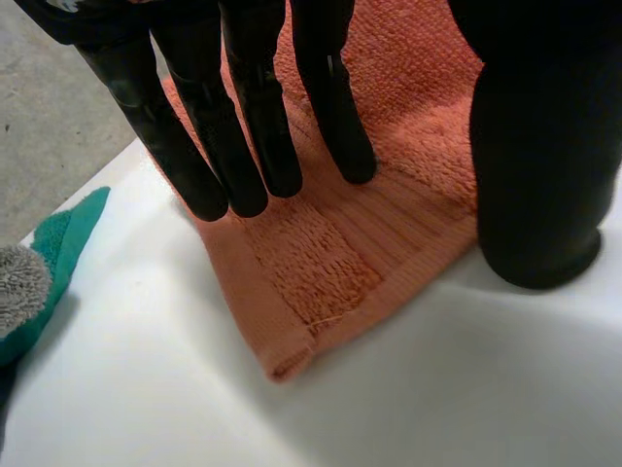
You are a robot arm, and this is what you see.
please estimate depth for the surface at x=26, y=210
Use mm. 481 millimetres
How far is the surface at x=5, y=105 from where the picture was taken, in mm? 443 millimetres
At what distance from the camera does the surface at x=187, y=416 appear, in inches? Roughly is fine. 5 inches
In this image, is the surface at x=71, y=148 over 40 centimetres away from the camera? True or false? true
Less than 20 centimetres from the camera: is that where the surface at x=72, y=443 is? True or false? true
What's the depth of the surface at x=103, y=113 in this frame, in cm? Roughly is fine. 51 centimetres
